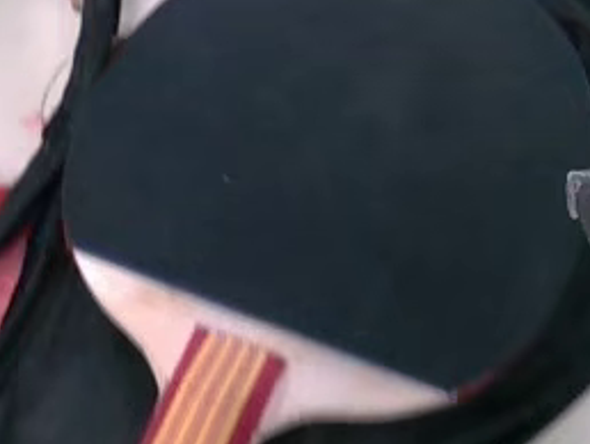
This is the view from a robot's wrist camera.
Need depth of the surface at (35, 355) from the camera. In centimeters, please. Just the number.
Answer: 22.5
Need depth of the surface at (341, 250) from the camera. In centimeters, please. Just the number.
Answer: 24.2
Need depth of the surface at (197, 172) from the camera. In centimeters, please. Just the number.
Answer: 25.3
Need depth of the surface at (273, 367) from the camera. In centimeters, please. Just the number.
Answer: 22.9
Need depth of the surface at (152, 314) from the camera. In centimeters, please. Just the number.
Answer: 23.4
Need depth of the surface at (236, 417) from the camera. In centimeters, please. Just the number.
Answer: 22.1
